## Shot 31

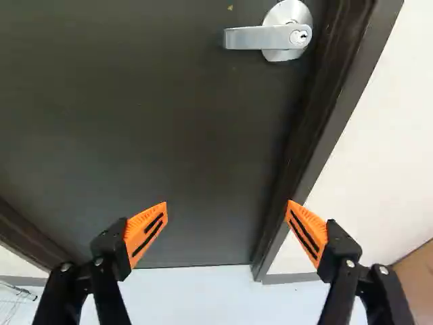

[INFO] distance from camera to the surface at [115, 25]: 10.1 in
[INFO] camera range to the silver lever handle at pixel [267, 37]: 8.6 in
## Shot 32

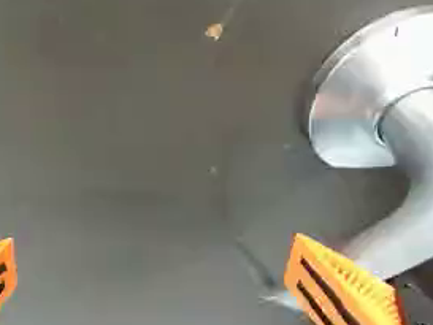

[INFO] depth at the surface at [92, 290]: 10.4 in
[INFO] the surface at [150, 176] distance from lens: 8.2 in
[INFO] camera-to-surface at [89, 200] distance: 8.4 in
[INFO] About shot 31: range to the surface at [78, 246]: 26.6 in
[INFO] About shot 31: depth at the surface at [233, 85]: 12.5 in
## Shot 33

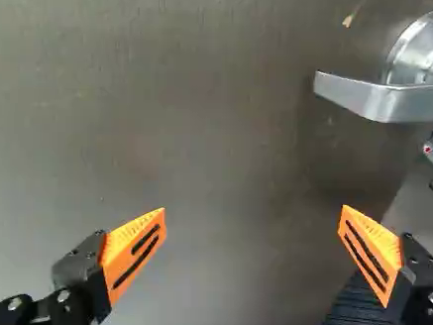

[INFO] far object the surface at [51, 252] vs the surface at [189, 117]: the surface at [51, 252]
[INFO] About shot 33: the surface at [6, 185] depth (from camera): 7.1 in
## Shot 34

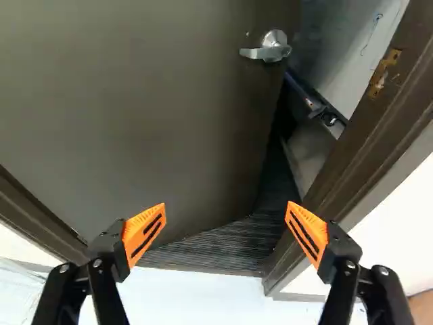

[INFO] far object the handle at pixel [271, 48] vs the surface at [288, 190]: the surface at [288, 190]
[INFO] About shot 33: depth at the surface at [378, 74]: 7.3 in
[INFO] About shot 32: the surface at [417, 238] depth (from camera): 6.3 in
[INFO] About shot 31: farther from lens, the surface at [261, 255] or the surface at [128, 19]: the surface at [261, 255]
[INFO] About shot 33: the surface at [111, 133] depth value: 6.8 in
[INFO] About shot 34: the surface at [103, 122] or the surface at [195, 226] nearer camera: the surface at [103, 122]
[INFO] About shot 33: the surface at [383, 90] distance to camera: 5.2 in
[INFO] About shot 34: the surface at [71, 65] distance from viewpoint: 14.5 in
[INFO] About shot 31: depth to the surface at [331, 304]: 3.2 in
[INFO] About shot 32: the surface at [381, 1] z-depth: 6.8 in
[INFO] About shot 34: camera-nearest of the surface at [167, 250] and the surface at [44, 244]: the surface at [44, 244]
